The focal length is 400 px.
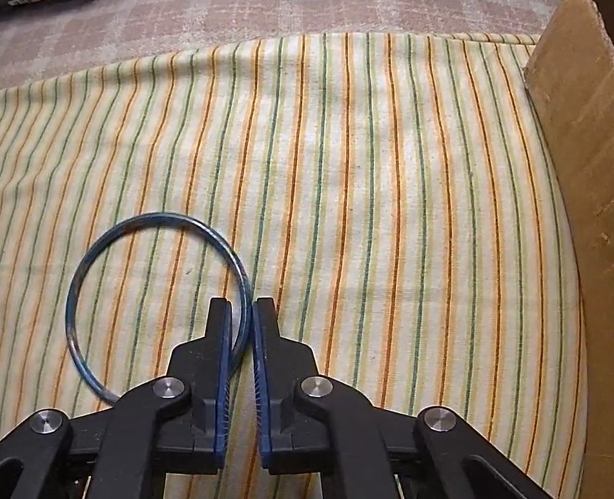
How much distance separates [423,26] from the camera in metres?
0.16

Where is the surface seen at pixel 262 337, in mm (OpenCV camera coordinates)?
(-11, 23, 102)

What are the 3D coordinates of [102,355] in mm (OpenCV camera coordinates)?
(-69, 39, 122)

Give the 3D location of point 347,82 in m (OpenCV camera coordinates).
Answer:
(0.017, -0.065, 0.147)

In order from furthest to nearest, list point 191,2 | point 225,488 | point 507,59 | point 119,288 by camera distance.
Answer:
point 191,2 → point 507,59 → point 119,288 → point 225,488

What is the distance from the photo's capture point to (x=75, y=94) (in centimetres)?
15.5

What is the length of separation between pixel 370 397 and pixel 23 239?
0.482ft

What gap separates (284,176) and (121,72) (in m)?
0.09

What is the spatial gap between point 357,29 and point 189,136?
3.62 inches

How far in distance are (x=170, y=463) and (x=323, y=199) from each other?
3.79 inches

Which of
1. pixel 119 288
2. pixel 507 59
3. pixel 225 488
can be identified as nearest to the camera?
pixel 225 488

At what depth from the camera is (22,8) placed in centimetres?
18.7

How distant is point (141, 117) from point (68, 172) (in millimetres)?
39

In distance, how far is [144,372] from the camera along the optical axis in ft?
0.40

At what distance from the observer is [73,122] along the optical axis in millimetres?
151

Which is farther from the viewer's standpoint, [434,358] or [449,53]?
[449,53]

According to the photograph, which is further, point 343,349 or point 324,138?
point 324,138

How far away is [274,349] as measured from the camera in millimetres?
97

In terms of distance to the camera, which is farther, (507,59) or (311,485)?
(507,59)

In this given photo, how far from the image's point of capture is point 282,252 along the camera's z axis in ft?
0.43

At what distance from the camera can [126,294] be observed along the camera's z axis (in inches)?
5.06

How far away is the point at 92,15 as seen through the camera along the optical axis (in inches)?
7.01

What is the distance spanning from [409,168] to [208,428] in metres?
0.11
